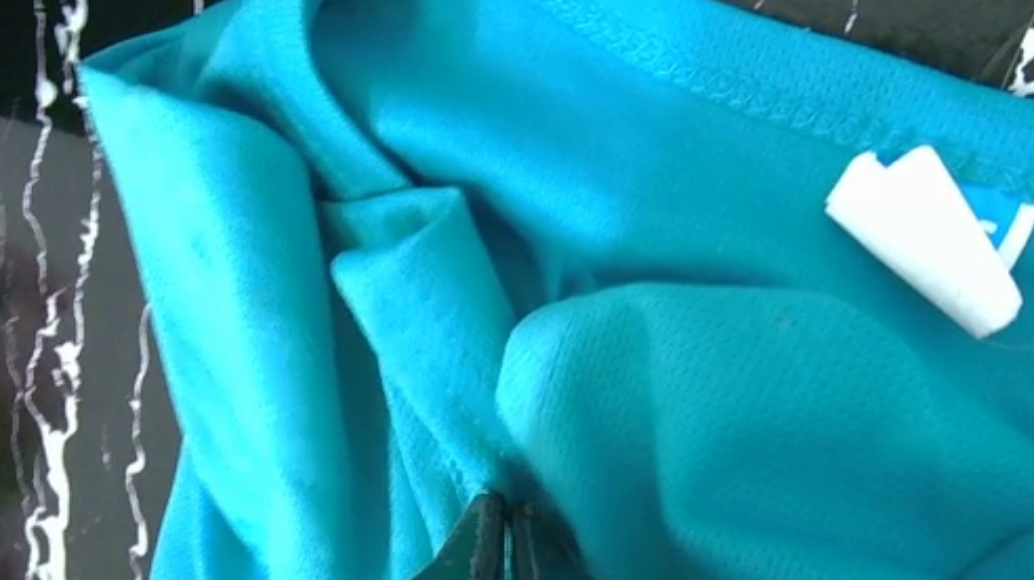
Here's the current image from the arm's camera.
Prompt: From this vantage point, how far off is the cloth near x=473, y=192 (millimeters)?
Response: Around 141mm

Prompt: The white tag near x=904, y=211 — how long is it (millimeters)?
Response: Around 29mm

